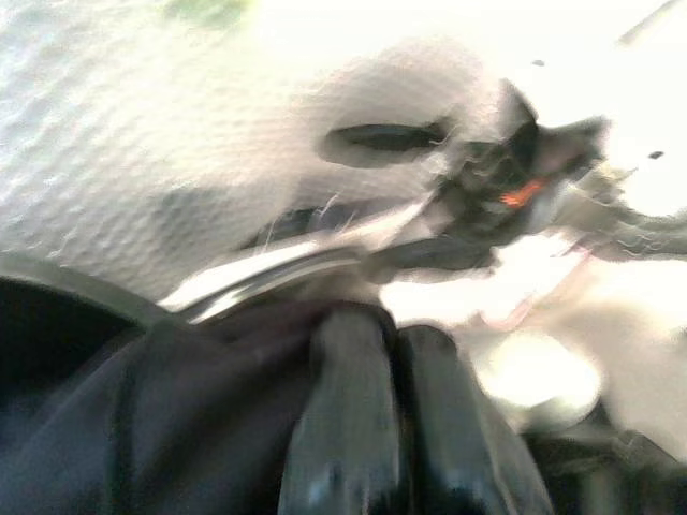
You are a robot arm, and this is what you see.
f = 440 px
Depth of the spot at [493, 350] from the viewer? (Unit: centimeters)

38.7

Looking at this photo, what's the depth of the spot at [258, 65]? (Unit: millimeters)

160

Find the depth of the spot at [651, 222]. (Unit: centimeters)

23.6

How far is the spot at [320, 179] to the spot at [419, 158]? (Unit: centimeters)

6.2

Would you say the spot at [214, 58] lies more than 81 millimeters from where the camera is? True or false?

true

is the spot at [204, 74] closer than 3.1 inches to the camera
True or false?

false

